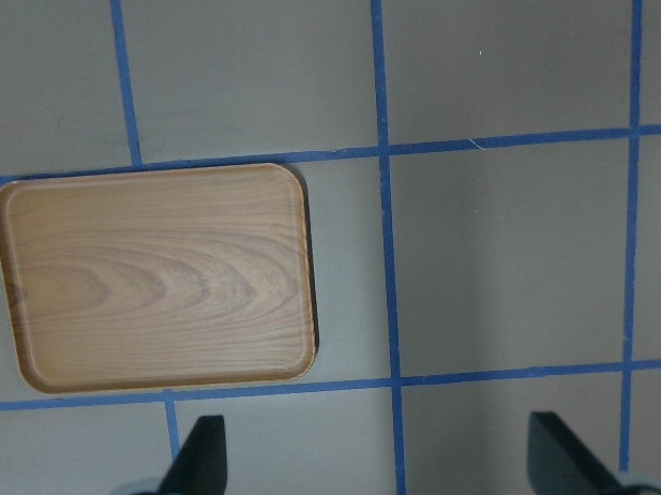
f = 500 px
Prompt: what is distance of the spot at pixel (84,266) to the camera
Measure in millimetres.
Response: about 506 millimetres

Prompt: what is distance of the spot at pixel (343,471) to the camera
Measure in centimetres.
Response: about 54.2 centimetres

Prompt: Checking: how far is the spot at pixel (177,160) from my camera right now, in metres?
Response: about 0.487 metres

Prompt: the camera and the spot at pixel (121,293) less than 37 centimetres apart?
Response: nope

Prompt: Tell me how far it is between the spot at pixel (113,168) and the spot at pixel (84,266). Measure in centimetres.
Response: about 10.4 centimetres

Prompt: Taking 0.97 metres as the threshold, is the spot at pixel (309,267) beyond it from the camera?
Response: nope

